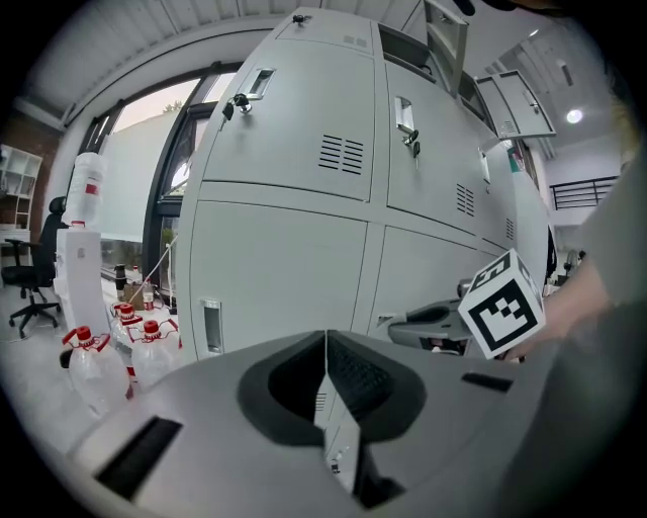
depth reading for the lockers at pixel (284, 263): 21 cm.
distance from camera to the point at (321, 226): 21 cm.
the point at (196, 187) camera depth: 18 cm.
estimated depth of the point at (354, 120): 21 cm.
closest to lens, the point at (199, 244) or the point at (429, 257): The point at (199, 244).
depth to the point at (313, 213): 21 cm.
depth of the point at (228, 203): 19 cm.
